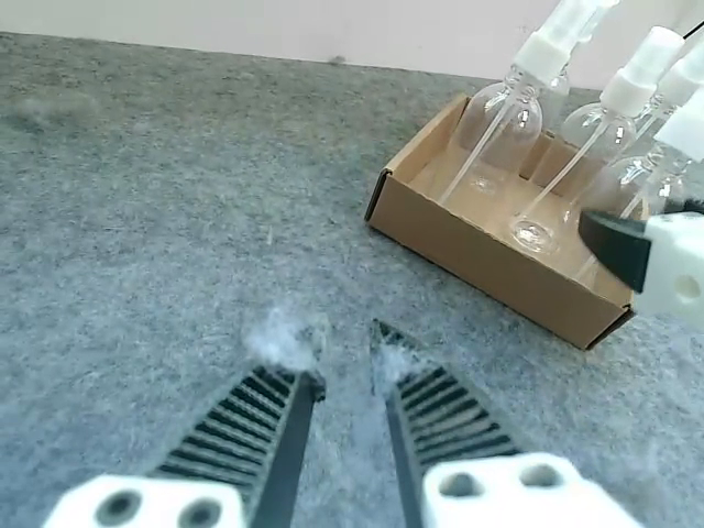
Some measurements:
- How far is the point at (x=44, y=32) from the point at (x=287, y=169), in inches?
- Roughly 8.6 in in a straight line.
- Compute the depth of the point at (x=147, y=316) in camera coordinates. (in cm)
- About 22.3 cm.
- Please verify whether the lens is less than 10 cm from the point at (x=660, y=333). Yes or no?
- No.
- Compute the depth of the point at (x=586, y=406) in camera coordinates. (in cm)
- The point at (x=586, y=406) sits about 25.0 cm away.
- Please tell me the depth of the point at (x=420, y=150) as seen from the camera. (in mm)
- The point at (x=420, y=150) sits about 323 mm away.
